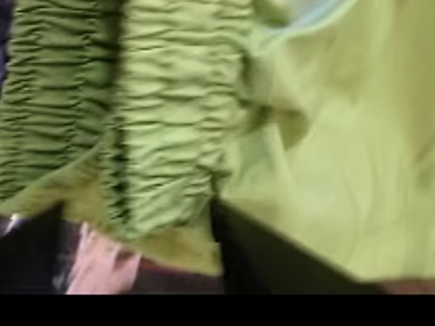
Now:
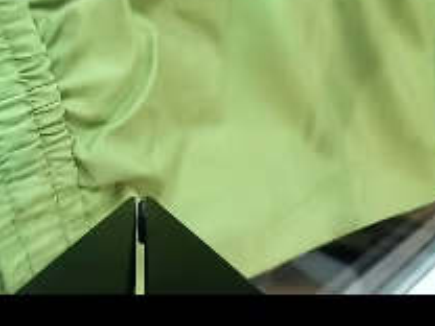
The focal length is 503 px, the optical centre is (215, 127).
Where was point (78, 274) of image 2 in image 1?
on the gripper
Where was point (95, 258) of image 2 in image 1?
on the gripper
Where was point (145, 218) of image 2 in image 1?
on the gripper
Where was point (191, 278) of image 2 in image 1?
on the gripper
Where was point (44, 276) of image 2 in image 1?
on the gripper
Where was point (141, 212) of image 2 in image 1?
on the gripper
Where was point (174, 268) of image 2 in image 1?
on the gripper
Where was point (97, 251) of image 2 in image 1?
on the gripper
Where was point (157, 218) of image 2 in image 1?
on the gripper
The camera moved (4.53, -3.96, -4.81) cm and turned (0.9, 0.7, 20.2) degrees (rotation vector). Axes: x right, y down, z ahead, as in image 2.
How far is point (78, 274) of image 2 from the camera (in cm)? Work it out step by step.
Same point in image 1: it moves with the camera, so can't triangulate
Estimated depth ≈ 10.6 cm
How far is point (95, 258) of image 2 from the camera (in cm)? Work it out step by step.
Same point in image 1: it moves with the camera, so can't triangulate
Estimated depth ≈ 11.4 cm
